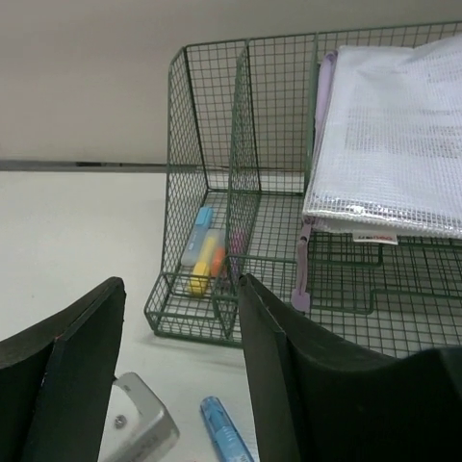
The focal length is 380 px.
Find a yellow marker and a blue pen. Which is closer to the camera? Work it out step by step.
Yellow marker: at (199, 278), depth ≈ 48.0 cm
Blue pen: at (215, 409), depth ≈ 37.7 cm
Compare the depths: 37.7 < 48.0
Closer: blue pen
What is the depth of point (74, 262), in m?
0.60
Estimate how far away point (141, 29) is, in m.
0.63
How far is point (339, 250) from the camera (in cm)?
52.1
